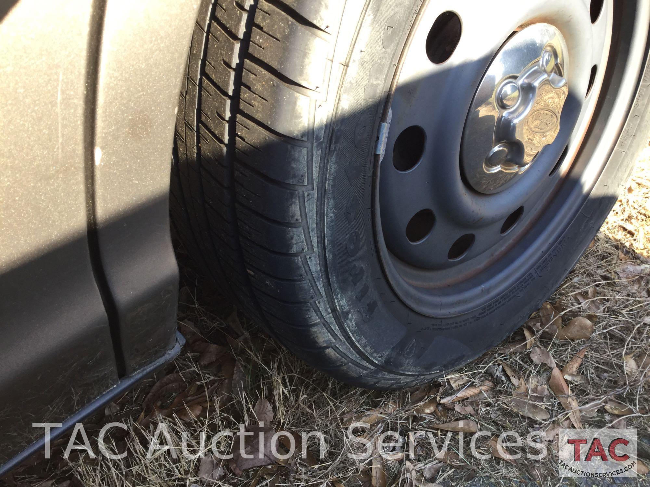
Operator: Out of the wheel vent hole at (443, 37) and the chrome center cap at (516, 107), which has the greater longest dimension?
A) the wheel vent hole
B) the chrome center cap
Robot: B) the chrome center cap
